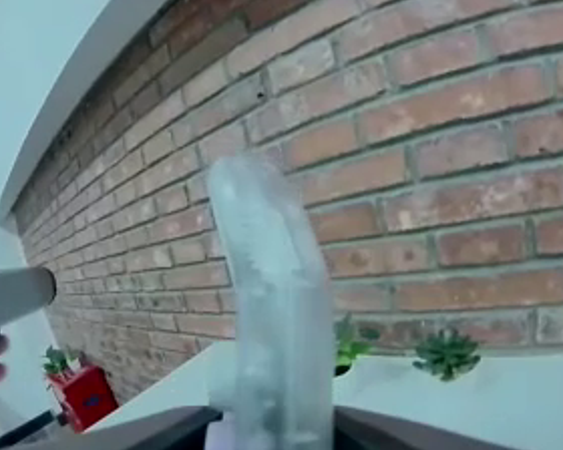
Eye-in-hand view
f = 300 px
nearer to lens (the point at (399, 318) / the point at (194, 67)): the point at (399, 318)
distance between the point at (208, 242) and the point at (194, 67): 329 millimetres
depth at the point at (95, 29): 458 millimetres
